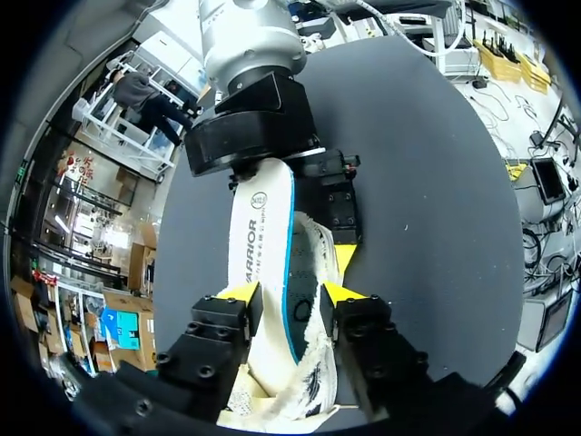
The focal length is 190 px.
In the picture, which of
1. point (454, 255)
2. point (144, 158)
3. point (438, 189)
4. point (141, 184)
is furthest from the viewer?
point (141, 184)

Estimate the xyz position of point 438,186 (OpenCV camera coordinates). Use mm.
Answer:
(150, -27, 154)

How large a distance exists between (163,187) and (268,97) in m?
3.050

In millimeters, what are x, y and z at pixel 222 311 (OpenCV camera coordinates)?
(-30, 42, 71)

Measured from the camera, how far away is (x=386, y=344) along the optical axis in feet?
0.185

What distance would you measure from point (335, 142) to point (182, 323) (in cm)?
40.6

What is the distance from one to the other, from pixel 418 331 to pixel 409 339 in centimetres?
1.1

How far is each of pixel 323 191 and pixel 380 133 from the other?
0.127 m

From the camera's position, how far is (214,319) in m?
0.068

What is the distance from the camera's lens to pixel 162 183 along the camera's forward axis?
8.446 feet

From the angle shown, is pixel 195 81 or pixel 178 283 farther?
pixel 195 81

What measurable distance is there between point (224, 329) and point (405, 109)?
0.288 meters

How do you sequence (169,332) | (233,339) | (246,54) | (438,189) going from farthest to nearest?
(169,332)
(438,189)
(246,54)
(233,339)

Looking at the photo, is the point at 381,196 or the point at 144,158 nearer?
the point at 381,196

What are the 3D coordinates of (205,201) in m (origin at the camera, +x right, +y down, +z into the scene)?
(-0.165, -0.023, 0.338)

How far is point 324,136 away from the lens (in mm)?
244

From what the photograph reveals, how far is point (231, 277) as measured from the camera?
14.4 cm

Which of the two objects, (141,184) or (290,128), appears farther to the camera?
(141,184)

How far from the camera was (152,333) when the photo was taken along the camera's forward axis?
0.868m

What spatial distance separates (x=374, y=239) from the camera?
175 millimetres

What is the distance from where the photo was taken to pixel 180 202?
1.316 ft

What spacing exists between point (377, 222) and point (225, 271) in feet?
0.695

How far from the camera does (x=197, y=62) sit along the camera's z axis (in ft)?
8.717
